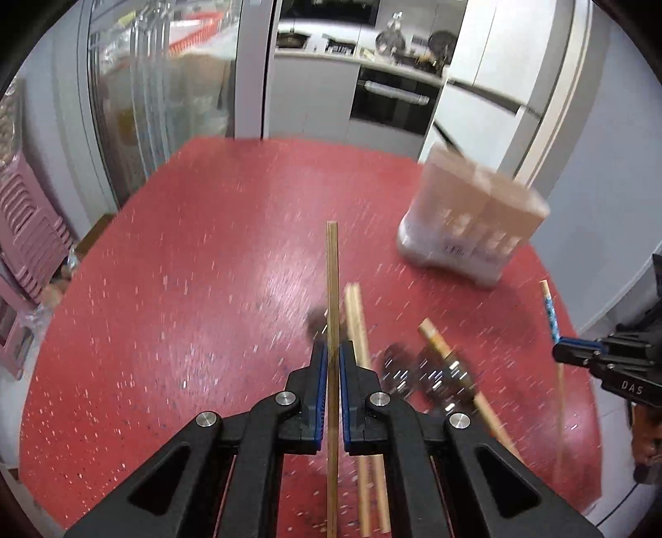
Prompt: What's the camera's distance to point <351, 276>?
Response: 294 millimeters

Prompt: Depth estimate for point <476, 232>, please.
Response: 272 millimeters

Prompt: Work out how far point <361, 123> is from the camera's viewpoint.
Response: 1644 millimeters

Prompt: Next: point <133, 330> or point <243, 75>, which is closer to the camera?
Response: point <133, 330>

